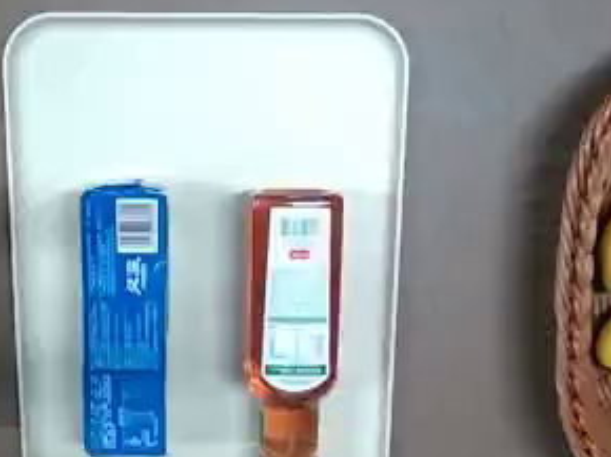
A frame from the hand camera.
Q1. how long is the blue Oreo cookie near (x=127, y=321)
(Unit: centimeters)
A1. 17.5 cm

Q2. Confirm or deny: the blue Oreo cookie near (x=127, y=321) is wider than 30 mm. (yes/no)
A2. Yes

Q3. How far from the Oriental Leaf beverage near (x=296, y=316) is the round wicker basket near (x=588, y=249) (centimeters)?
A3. 18.7 cm

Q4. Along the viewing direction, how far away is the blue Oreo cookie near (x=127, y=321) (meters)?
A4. 0.517 m

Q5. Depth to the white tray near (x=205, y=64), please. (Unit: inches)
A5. 21.2 in

